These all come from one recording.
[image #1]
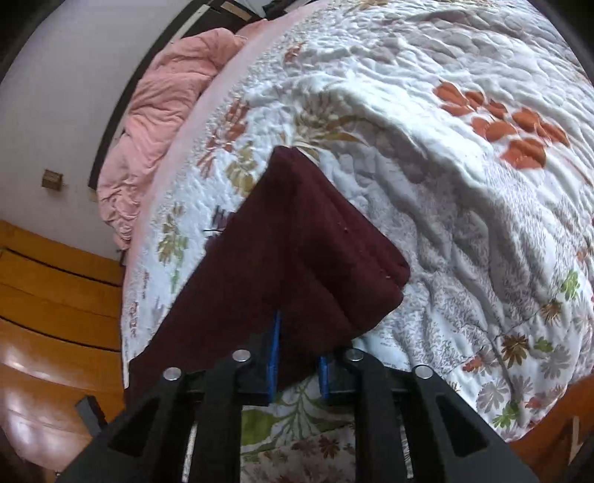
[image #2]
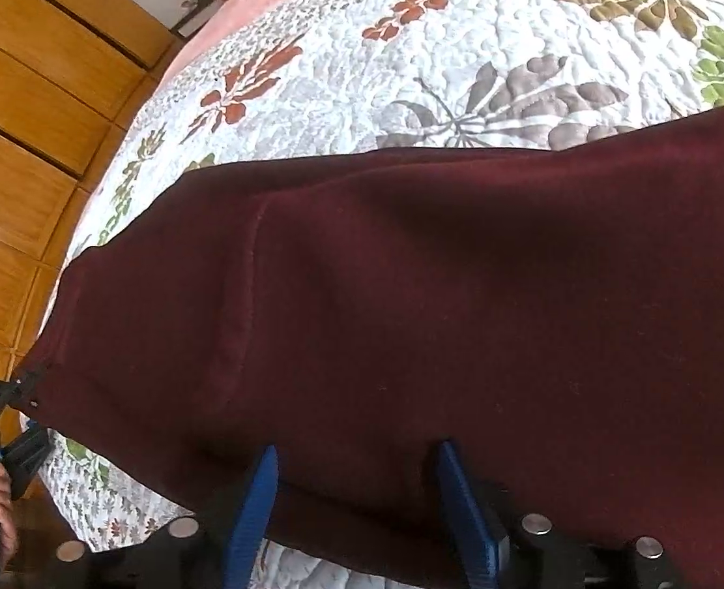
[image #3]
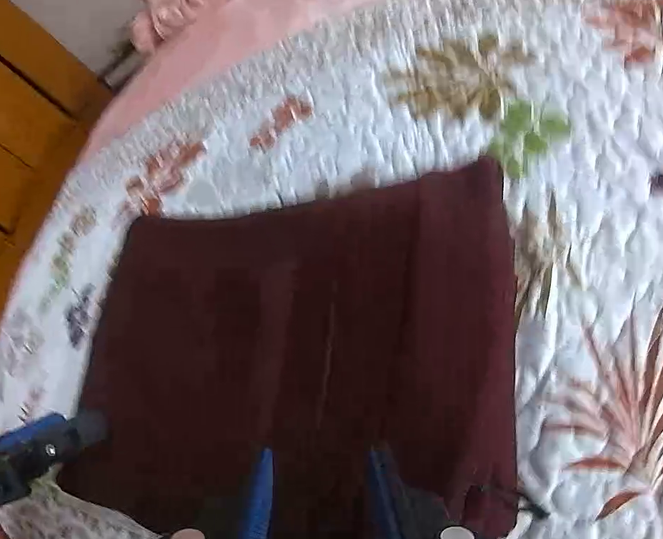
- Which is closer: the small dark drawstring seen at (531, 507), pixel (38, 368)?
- the small dark drawstring seen at (531, 507)
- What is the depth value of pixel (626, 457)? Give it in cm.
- around 14.9 centimeters
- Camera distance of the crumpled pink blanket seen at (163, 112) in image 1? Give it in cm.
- around 91.6 centimeters
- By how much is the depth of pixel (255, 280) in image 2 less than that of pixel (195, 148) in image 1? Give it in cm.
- 27.3 centimeters
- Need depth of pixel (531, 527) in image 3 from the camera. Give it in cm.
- around 15.3 centimeters
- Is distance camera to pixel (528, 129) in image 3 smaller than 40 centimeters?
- yes
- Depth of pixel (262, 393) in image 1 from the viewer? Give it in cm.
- around 6.3 centimeters
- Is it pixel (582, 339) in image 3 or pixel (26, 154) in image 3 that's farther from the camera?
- pixel (26, 154) in image 3
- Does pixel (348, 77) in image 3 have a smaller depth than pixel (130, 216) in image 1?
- yes
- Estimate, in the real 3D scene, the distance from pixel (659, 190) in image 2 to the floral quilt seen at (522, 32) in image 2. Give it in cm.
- around 15.3 centimeters
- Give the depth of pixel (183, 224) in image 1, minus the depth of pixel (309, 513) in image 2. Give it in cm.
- 21.1 centimeters
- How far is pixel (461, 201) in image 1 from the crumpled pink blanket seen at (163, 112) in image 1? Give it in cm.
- around 138.9 centimeters
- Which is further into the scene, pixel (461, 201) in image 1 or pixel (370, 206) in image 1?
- pixel (370, 206) in image 1
